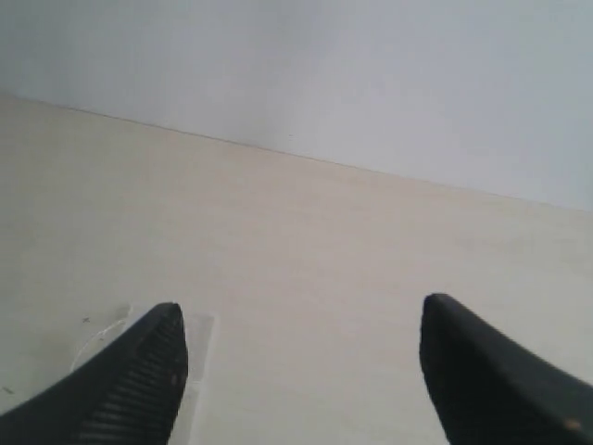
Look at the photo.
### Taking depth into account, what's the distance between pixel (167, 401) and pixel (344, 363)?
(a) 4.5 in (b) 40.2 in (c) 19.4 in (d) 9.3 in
(c) 19.4 in

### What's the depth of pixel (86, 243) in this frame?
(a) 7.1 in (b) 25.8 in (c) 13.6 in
(b) 25.8 in

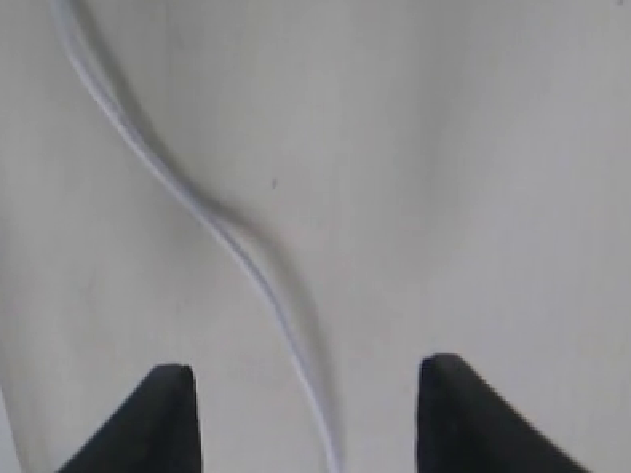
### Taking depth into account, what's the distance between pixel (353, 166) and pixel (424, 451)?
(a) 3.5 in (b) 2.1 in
(b) 2.1 in

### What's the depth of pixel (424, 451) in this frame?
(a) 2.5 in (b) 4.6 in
(b) 4.6 in

